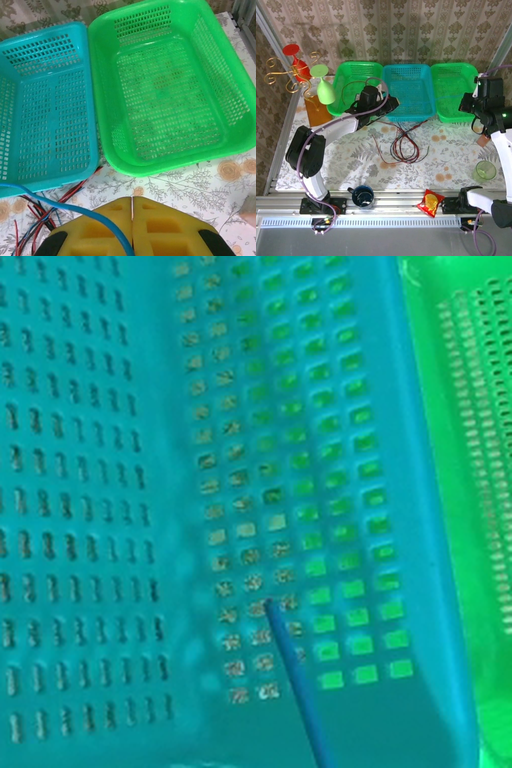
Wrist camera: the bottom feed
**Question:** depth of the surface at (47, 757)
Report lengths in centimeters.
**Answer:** Somewhere near 26.0 cm.

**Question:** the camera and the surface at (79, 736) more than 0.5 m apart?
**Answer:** No.

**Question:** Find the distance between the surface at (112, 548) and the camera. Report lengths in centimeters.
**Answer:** The camera is 30.5 cm from the surface at (112, 548).

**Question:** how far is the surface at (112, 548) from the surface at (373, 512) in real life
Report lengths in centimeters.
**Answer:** It comes to 9.9 cm.

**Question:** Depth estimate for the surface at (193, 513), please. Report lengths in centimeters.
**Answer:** 32.5 cm, roughly.

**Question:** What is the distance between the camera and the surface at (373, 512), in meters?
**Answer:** Roughly 0.286 m.

